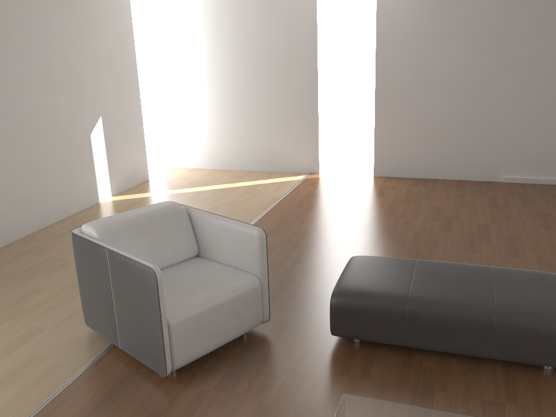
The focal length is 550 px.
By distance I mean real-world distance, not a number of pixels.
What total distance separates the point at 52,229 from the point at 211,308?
3.03 m

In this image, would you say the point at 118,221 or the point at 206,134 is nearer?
the point at 118,221

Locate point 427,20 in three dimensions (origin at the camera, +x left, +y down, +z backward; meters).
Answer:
(-1.68, -2.11, -6.17)

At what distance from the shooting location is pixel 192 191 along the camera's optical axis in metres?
6.51

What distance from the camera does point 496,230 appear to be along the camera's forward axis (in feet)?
16.0

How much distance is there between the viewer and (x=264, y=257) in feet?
10.4

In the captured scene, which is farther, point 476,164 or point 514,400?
point 476,164

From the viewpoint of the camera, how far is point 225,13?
6889mm

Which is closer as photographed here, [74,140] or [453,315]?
[453,315]

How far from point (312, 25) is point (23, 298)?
451 centimetres

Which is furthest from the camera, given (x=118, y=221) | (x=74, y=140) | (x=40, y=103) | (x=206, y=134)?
(x=206, y=134)

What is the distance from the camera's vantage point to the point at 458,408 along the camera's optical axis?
2.60m

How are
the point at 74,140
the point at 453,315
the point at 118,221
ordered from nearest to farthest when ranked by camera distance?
the point at 453,315, the point at 118,221, the point at 74,140

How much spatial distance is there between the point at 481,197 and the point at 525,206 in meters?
0.47

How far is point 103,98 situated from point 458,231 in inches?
159

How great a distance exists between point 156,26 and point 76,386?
5.54 metres

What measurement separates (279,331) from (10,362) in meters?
1.54

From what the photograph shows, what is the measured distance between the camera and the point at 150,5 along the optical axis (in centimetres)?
718

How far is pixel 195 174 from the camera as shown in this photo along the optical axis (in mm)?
7326

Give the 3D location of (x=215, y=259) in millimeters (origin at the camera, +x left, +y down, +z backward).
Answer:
(394, 320, -3455)

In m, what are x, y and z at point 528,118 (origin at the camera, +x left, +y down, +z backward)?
(-2.78, -1.01, -6.13)

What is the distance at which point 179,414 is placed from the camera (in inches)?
103

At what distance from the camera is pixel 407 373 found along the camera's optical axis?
2867mm
